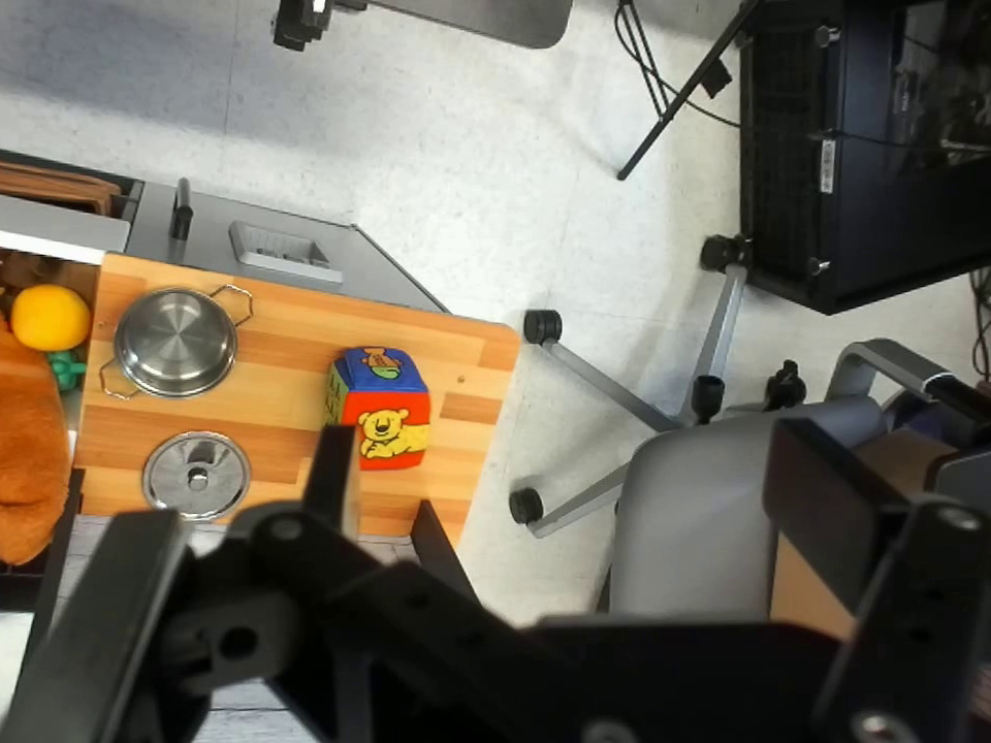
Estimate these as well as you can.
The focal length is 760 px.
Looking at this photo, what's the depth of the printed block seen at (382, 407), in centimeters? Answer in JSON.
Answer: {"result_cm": 62.4}
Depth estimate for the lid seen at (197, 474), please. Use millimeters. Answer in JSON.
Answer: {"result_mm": 709}
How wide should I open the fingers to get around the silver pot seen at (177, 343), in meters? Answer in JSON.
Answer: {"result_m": 0.097}
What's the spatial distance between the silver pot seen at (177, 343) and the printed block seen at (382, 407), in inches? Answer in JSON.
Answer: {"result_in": 7.0}
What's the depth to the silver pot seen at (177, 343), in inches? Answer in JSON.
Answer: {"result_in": 24.8}
